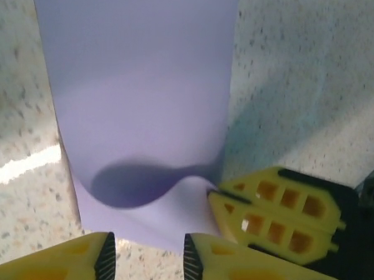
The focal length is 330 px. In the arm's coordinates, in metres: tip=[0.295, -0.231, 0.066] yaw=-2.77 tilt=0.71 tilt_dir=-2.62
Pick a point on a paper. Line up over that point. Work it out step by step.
Paper: pixel (136, 80)
Spot straight below the gripper: (62, 174)
Gap right in the picture ~ 0.038 m
Gap up in the picture ~ 0.034 m
Picture right, in the arm's axes = (cos(yaw), sin(yaw)) = (cos(-2.77), sin(-2.77)) = (-0.932, -0.363)
Picture up, in the arm's axes = (-sin(yaw), cos(yaw)) = (0.363, -0.932)
Move = gap right * picture right + gap up * picture up = 0.038 * (-0.932, -0.363) + 0.034 * (0.363, -0.932) = (-0.023, -0.045) m
Goal = tip + move = (0.295, -0.231) + (-0.023, -0.045) = (0.272, -0.276) m
Distance to move = sqrt((-0.023)**2 + (-0.045)**2) = 0.051 m
Lined up before the move (within 0.02 m)? 0.051 >= 0.02, so no
